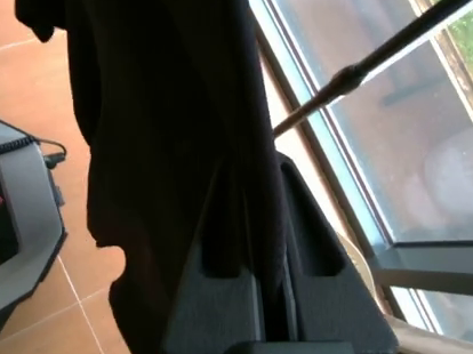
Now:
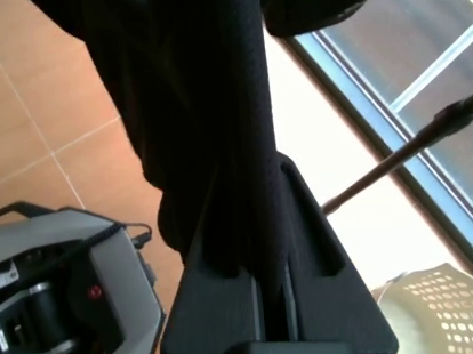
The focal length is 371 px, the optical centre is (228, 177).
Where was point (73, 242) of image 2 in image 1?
out of view
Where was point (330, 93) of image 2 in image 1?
[268, 59]
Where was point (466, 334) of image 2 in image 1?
hidden
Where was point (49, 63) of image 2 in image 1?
out of view
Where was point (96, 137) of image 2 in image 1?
[24, 50]
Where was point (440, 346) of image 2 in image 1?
hidden
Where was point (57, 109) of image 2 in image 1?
out of view
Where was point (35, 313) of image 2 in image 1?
out of view
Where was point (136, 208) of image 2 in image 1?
[55, 130]
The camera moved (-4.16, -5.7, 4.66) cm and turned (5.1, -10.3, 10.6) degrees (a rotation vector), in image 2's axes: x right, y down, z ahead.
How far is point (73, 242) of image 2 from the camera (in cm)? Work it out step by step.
Same point in image 1: out of view, so can't triangulate
Estimated depth ≈ 96.9 cm
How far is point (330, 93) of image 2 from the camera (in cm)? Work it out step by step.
Same point in image 1: (268, 59)
Lens distortion: small
Corrected for the turn = (268, 59) rotated by (-5.1, 10.3, -10.6) degrees = (315, 80)
Disparity in x = 315 − 330 = -15 px
Pixels from centre = 315 − 228 = 87 px
Depth = (focal length × move right − pixels from centre × move ahead) ÷ disparity = (371 × (-4.16) − 87 × 4.66) ÷ (-15) = (-1543.36 − 405.42) ÷ (-15) = -1948.78 ÷ (-15) = 129.9 cm
